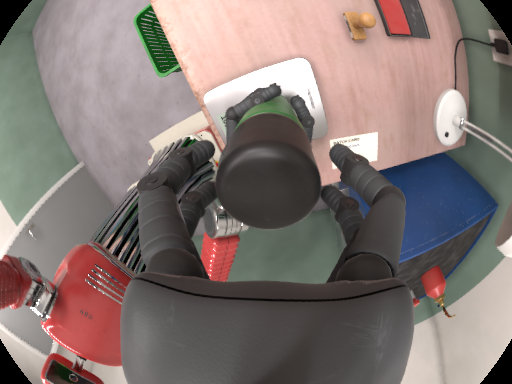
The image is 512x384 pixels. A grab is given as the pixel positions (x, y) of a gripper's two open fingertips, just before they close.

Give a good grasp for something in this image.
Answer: [[353, 10], [370, 34]]

